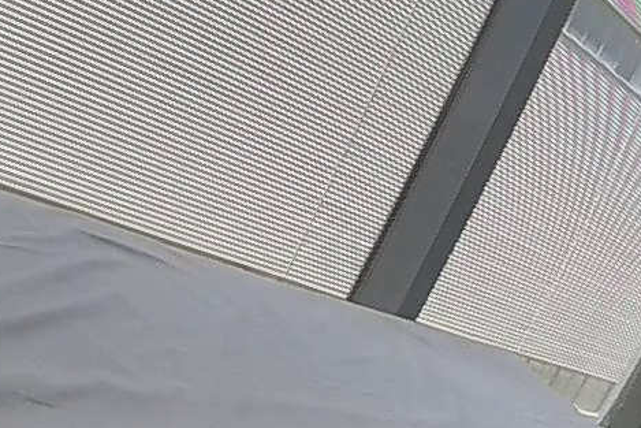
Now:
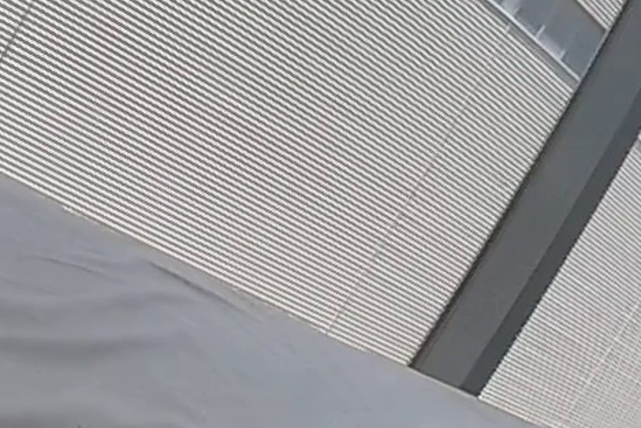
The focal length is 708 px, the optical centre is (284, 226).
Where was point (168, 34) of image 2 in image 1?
[86, 0]
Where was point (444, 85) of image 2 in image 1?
[363, 16]
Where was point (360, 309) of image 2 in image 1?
[303, 235]
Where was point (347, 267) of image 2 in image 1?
[285, 200]
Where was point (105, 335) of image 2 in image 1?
[46, 301]
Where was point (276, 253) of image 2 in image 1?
[215, 194]
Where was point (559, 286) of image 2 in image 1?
[493, 198]
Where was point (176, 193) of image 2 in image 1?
[112, 149]
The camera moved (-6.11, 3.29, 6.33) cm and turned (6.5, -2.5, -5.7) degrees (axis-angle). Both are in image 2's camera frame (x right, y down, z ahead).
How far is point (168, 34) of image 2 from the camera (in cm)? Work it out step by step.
In image 1: (86, 0)
Lens distortion: too large to triangulate
Depth by eye ≈ 111.5 cm
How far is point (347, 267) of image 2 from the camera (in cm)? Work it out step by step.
In image 1: (285, 200)
Lens distortion: small
Corrected for the turn = (285, 200) rotated by (-6.5, 2.5, 5.7) degrees = (315, 282)
Shift in x = 315 - 347 = -32 px
Pixels from centre = 315 - 284 = 31 px
Depth = (focal length × move right - pixels from centre × move ahead) / shift = (708 × (-6.11) - 31 × 6.33) / (-32) = (-4325.88 - 196.23) / (-32) = -4522.11 / (-32) = 141.3 cm
